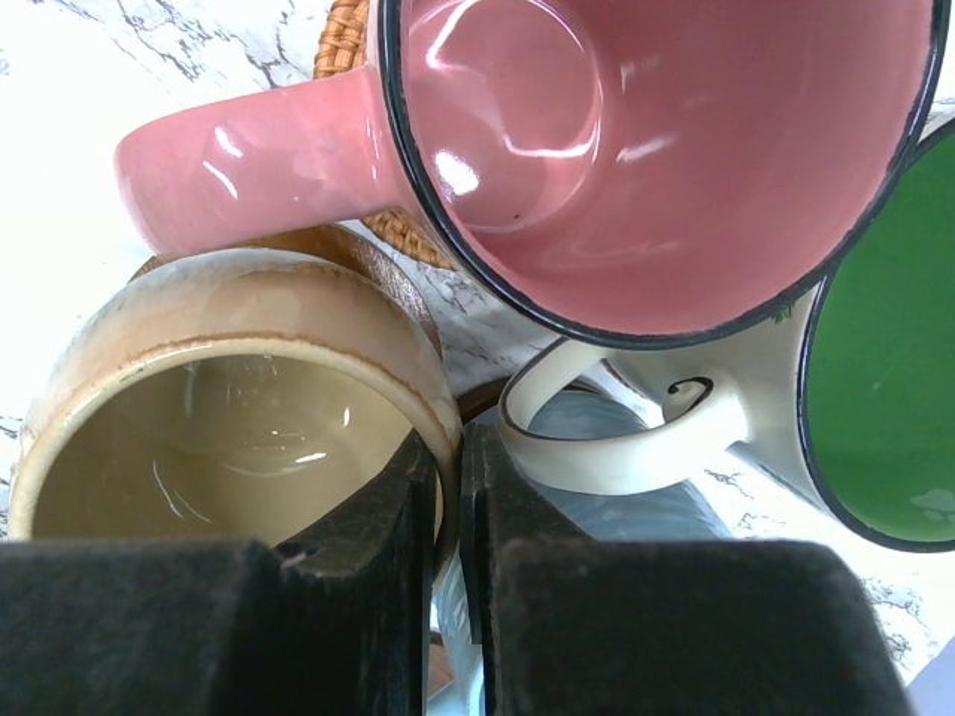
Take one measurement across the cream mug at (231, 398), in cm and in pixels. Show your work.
Physical size ≈ 7.8 cm
Edge pixels: (47, 389), (455, 409)
Apparent size = √((455 - 47)² + (409 - 389)²) = 408 px
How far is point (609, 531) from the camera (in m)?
0.15
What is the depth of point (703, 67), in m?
0.12
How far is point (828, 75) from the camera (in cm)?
10.0
